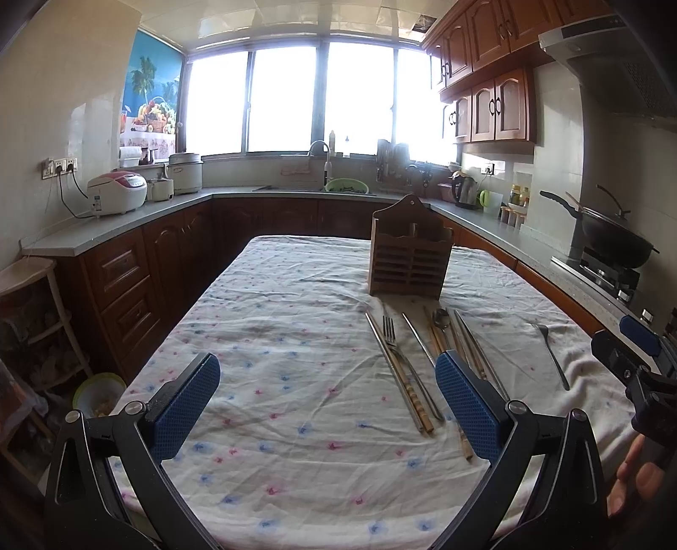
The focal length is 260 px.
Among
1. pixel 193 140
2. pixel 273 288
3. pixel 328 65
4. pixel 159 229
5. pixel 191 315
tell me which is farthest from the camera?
pixel 193 140

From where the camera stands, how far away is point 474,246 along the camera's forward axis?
1.02 meters

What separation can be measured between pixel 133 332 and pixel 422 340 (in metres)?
1.12

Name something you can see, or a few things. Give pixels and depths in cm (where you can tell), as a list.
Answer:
- sink (290, 188)
- fork (391, 334): 36.8 cm
- kettle (465, 193): 154.3 cm
- wok (609, 236)
- spoon (441, 319): 39.1 cm
- wooden utensil holder (409, 253): 45.0 cm

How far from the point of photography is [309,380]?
0.28 metres

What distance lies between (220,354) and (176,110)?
2623 mm

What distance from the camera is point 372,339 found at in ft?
1.18

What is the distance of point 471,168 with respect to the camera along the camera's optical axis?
1.89m

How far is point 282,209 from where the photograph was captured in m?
1.59

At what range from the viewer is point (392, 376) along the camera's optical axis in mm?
293

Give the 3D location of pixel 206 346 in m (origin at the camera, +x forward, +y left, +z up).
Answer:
(0.321, 0.162, -0.093)

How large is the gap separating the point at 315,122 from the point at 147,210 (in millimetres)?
1630

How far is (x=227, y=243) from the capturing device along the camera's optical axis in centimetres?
169.0

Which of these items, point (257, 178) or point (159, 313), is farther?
point (257, 178)

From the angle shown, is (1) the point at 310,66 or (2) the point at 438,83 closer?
(2) the point at 438,83

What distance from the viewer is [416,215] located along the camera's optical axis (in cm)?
48.1

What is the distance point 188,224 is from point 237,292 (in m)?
1.12

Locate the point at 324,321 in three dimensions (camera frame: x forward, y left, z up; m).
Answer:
(0.396, 0.002, -0.066)
